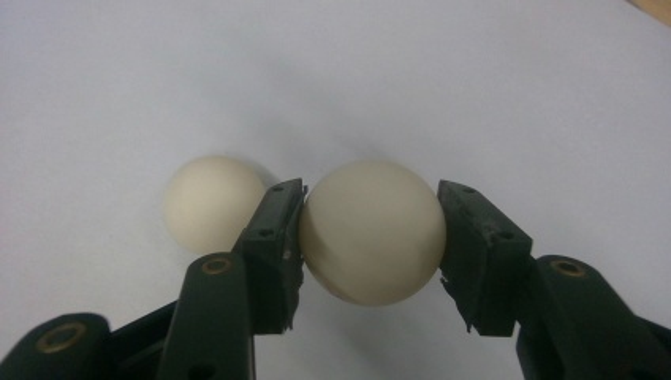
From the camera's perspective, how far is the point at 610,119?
0.194 metres

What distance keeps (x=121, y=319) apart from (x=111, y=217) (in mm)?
44

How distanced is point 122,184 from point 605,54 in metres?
0.278

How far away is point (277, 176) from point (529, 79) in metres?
0.153

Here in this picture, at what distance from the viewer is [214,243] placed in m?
0.123

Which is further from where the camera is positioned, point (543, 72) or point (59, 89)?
point (543, 72)

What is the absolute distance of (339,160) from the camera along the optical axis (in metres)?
0.170

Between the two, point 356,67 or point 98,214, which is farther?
point 356,67

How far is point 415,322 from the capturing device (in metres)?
0.151

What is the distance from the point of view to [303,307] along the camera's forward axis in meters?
0.148

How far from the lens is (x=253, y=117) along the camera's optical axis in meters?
0.172

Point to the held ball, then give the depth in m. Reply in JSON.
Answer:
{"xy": [372, 233], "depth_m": 0.068}

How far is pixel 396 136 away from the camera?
0.580ft

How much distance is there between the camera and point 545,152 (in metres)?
0.183

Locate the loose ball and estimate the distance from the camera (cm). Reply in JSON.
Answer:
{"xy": [214, 205], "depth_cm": 12.0}

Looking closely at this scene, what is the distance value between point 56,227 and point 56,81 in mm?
74

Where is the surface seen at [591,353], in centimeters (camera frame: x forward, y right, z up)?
(4.7, 3.5, -2.3)

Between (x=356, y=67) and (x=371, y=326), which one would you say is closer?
(x=371, y=326)

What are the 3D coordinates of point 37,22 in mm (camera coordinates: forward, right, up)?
(176, -153, 86)
